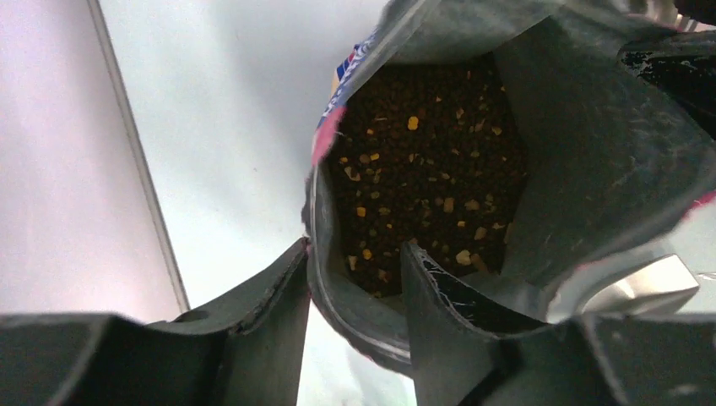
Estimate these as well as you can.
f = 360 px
[request] Point (x=92, y=187) is less than 9.7in from camera, true? Yes or no?
[reply] no
[request] 2in — is point (x=579, y=371) closer than that to the camera? Yes or no?
[reply] yes
[request] From where this photo was taken, how far away is point (x=282, y=48)? (in inches) Leave out the unit.
[reply] 17.5
